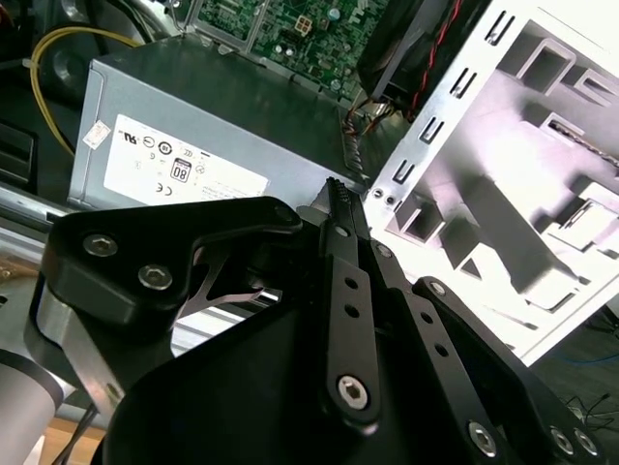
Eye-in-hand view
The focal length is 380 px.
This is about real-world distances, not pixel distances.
### Compute the norm of the vector from pixel (582, 181) to pixel (132, 366).
40.2 cm

### Pick the farther one: pixel (137, 268) or pixel (582, 181).
pixel (582, 181)

### Which of these two is further from the camera: pixel (359, 272), pixel (428, 365)?
pixel (359, 272)

### How far is pixel (132, 366) from where the picture was taken?
7.1 cm

### What is the true 3D distance from pixel (140, 244) to pixel (153, 348)?
2.2 cm

### From this vantage point, how far off is pixel (153, 348)?
7.6 cm

### From where this photo was taken, how far away is pixel (140, 244)?
8.2 cm

